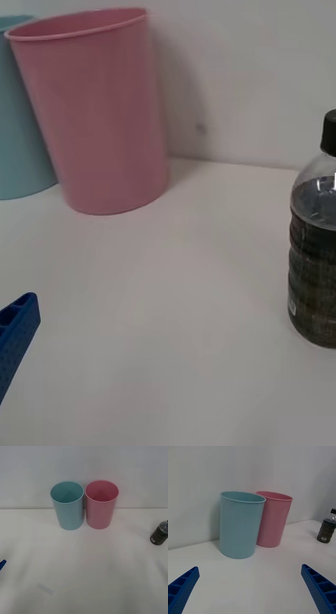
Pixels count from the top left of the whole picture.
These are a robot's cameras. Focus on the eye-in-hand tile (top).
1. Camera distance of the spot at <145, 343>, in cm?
approximately 35.8 cm
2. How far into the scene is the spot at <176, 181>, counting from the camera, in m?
approximately 0.572 m
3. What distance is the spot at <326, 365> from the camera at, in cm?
approximately 31.5 cm
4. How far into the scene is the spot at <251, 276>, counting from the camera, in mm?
approximately 402 mm
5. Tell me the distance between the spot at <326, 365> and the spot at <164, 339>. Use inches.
approximately 5.1 in
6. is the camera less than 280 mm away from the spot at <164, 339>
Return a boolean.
false
